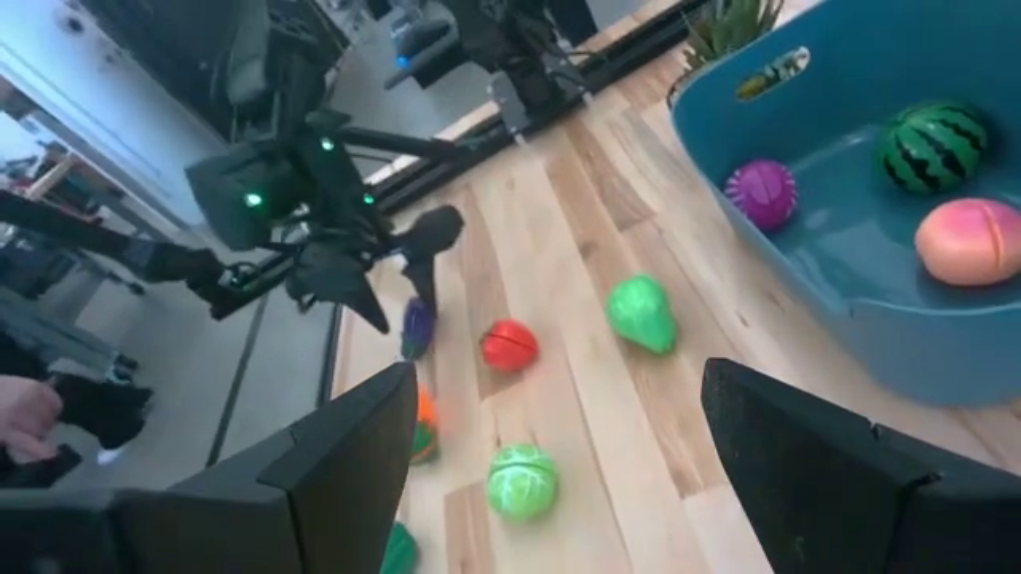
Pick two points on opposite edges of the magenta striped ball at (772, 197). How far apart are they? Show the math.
Real size ≈ 5.2 cm
Edge pixels: (740, 168), (791, 214)
Size in the image = √((791 - 740)² + (214 - 168)²) = 69 px
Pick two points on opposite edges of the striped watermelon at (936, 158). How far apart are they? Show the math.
Real size ≈ 5.7 cm
Edge pixels: (924, 106), (944, 188)
Size in the image = √((944 - 924)² + (188 - 106)²) = 84 px
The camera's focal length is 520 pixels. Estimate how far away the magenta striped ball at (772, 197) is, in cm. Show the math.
Distance from the camera = focal length · real size / size in the image = 520 · 5.2 / 69 = 39.2 cm
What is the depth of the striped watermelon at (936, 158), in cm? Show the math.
Distance from the camera = focal length · real size / size in the image = 520 · 5.7 / 84 = 35.3 cm
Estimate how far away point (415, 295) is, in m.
0.56
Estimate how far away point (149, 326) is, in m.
3.36
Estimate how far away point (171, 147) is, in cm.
370.0
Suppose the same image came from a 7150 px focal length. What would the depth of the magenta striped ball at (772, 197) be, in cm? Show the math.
Distance from the camera = focal length · real size / size in the image = 7150 · 5.2 / 69 = 538.8 cm
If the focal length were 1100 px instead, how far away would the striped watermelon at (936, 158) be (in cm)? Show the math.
Distance from the camera = focal length · real size / size in the image = 1100 · 5.7 / 84 = 74.6 cm
